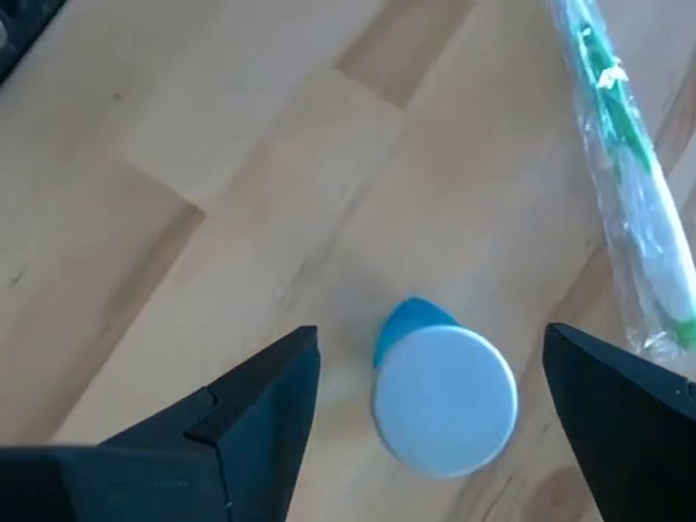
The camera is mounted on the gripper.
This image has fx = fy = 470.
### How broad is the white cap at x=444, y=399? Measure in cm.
2.2 cm

